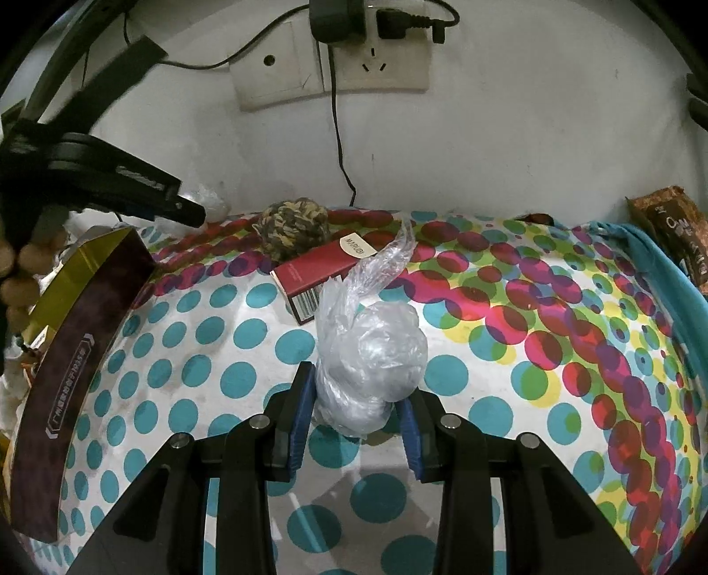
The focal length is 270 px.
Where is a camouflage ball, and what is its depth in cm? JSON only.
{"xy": [292, 228], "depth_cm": 17.5}
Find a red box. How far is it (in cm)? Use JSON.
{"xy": [323, 270], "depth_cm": 16.0}
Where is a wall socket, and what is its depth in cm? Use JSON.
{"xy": [391, 71], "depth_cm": 15.7}
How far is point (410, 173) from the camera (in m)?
0.230
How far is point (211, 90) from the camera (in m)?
0.180
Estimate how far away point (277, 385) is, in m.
0.144
